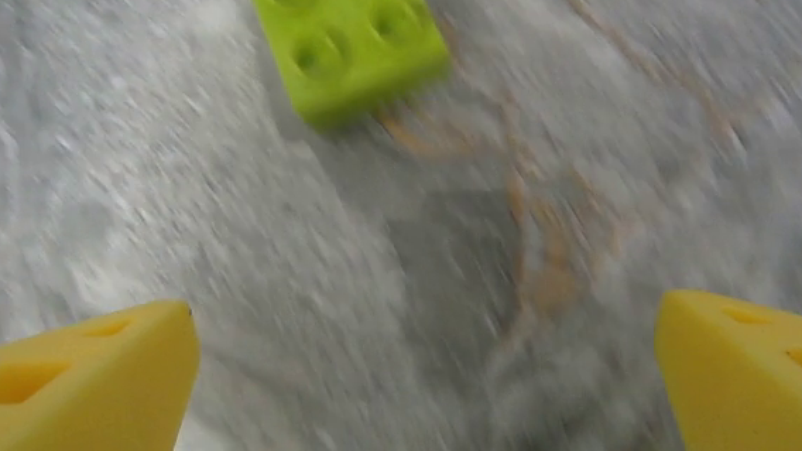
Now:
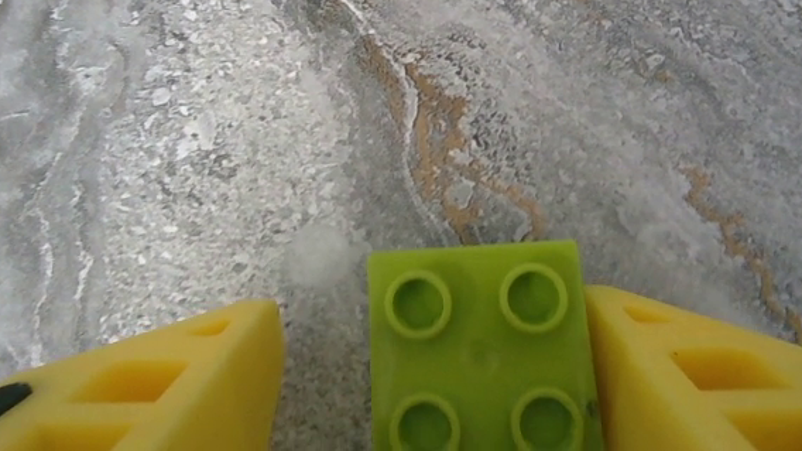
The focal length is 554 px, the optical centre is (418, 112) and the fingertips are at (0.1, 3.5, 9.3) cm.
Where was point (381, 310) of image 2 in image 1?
[265, 0]
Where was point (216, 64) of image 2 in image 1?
out of view
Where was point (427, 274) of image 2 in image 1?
out of view
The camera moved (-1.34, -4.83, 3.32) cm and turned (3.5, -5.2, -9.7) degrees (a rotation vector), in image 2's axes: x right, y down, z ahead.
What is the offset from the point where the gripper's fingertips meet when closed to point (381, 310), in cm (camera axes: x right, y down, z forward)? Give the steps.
In image 1: (265, 0)
Lens distortion: small
With the camera's turn undone = (265, 0) rotated by (-3.5, 5.2, 9.7) degrees = (337, 17)
Shift in y = 17 − 310 = -293 px
Pixels from centre = 17 − 112 = -95 px
Depth = (focal length × move down − pixels from centre × move ahead) / shift = (554 × (-4.83) − (-95) × 3.32) / (-293) = (-2675.82 − (-315.4)) / (-293) = -2360.42 / (-293) = 8.1 cm
Right of the camera = (x − centre x) × depth / focal length = (381 − 418) × 8.1 / 554 = -0.5 cm
Down from the camera = (y − centre y) × depth / focal length = (310 − 112) × 8.1 / 554 = 2.9 cm
From the fingertips = (right, down, depth) − fingertips = (-0.5, 2.9, 8.1) − (0.1, 3.5, 9.3) = (-0.6, -0.6, -1.2) cm
Between the fingers? maybe
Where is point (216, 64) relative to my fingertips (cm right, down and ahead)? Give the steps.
In image 1: out of view, so can't triangulate
Depth by eye ≈ 11.5 cm
Right of the camera = (x − centre x) × depth / focal length = (216 − 418) × 11.5 / 554 = -4.2 cm
Down from the camera = (y − centre y) × depth / focal length = (64 − 112) × 11.5 / 554 = -1.0 cm
From the fingertips = (right, down, depth) − fingertips = (-4.2, -1.0, 11.5) − (0.1, 3.5, 9.3) = (-4.3, -4.5, 2.2) cm
Between the fingers? no
